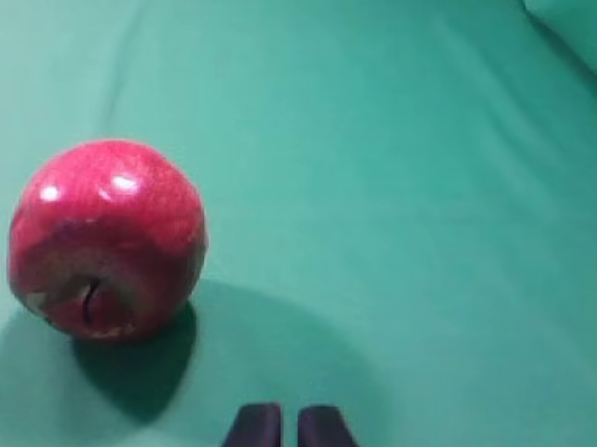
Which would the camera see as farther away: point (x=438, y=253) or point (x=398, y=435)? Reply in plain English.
Point (x=438, y=253) lies farther out.
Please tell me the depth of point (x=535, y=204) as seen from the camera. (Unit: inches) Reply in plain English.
16.0 inches from the camera.
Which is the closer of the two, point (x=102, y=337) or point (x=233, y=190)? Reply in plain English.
Point (x=102, y=337), it seems.
